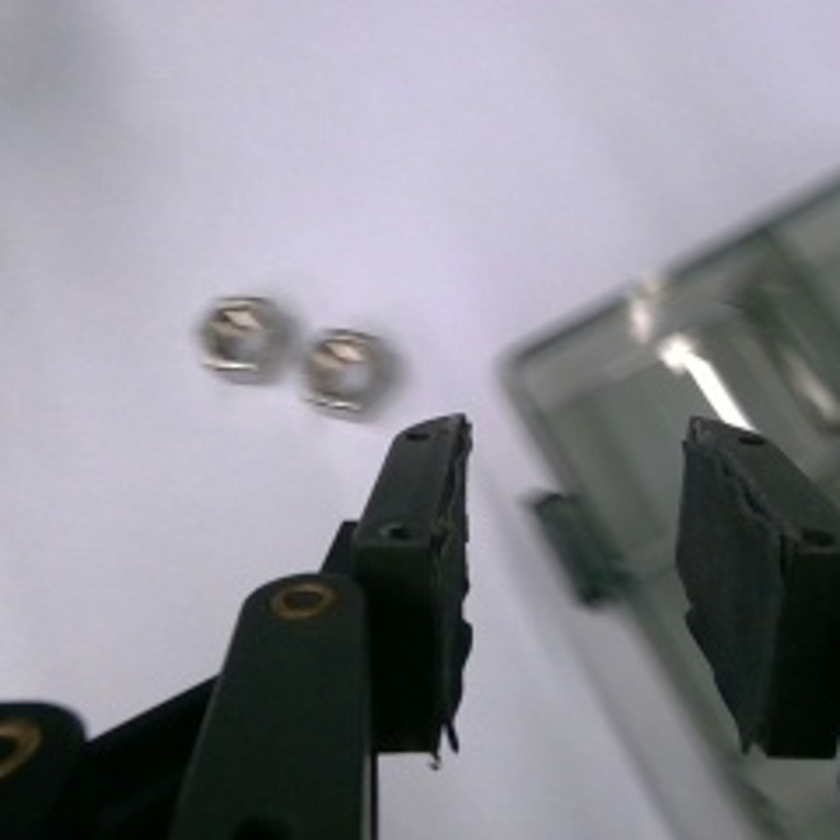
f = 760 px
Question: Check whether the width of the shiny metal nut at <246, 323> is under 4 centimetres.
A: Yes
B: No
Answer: A

